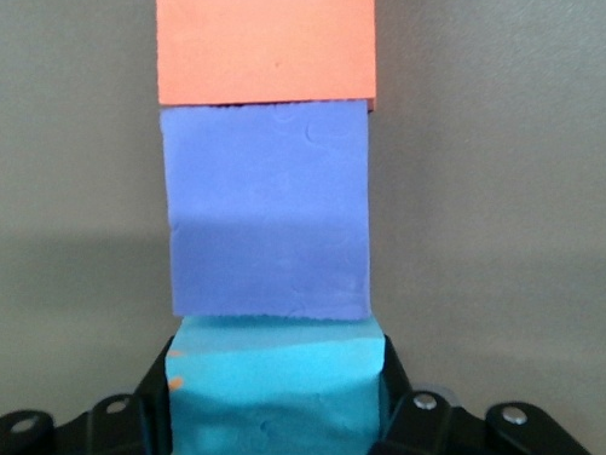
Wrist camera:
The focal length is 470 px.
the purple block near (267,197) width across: 56 mm
